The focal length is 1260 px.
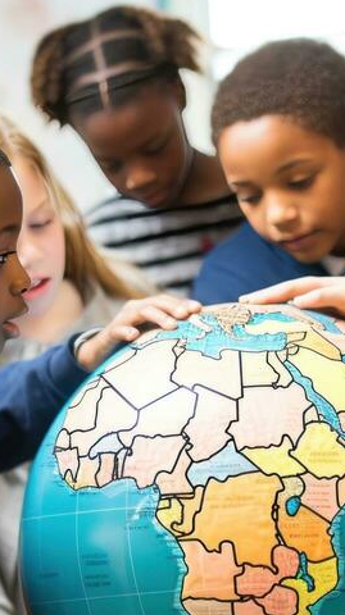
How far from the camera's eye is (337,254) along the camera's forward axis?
164 centimetres

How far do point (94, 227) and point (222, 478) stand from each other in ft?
2.80

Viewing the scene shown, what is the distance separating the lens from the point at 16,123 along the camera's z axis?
1925mm

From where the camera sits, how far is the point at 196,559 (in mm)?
1128

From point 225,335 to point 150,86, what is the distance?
2.20 feet

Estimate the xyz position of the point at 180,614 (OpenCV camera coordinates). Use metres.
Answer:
(0.01, 0.28, 1.14)

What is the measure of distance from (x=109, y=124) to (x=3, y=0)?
467 mm

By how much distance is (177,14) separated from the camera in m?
1.91

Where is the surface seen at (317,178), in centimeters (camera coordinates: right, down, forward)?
(18, -16, 158)

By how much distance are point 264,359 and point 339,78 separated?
577 millimetres

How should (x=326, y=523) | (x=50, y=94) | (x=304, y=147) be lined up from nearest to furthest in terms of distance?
(x=326, y=523) < (x=304, y=147) < (x=50, y=94)

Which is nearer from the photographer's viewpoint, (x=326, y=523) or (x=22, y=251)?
(x=326, y=523)

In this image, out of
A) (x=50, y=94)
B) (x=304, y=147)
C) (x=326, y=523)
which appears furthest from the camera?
(x=50, y=94)

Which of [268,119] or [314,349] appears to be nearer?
[314,349]

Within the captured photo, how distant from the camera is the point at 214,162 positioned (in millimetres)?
1753

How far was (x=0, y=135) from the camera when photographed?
1.86 metres

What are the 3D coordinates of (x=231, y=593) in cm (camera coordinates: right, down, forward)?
(5, 26, 112)

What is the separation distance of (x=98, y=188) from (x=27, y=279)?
55 cm

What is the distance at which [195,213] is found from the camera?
1829mm

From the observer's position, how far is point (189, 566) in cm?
113

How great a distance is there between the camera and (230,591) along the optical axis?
1120 millimetres

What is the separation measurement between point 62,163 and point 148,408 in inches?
31.3
